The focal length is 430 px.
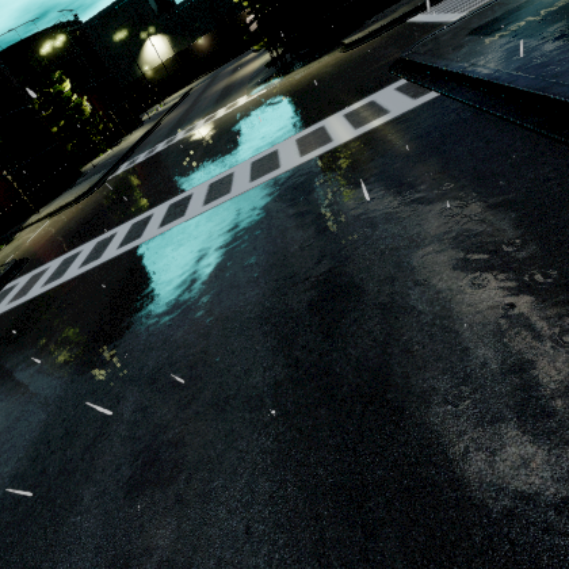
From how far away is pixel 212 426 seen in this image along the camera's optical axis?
4.50m

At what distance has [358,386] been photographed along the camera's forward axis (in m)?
4.12

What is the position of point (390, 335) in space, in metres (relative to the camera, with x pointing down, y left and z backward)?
(0.51, -1.04, -4.49)

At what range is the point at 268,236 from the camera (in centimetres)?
779

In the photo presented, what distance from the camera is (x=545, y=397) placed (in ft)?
10.9

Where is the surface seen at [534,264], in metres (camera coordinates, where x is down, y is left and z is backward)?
(-0.18, -2.37, -4.45)

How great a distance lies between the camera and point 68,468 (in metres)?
4.94

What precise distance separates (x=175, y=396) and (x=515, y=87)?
7.15 meters

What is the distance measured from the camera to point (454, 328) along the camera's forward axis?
4.21 m

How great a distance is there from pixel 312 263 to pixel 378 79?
9.56 meters

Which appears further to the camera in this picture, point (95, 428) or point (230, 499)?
point (95, 428)

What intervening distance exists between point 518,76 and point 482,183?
9.85 ft

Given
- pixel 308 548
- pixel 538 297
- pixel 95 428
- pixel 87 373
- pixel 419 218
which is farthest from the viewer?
pixel 87 373

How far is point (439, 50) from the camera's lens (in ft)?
38.4

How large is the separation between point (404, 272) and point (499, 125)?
3701mm

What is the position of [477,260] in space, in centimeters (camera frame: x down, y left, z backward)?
(-25, -202, -485)

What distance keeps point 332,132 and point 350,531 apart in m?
9.92

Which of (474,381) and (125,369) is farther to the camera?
(125,369)

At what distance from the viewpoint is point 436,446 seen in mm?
3343

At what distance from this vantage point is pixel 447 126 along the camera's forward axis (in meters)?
8.16

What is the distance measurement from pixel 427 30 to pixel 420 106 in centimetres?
829

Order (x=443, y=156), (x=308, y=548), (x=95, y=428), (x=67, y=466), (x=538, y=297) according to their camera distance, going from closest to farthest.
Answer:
(x=308, y=548) → (x=538, y=297) → (x=67, y=466) → (x=95, y=428) → (x=443, y=156)

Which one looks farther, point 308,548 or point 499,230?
point 499,230
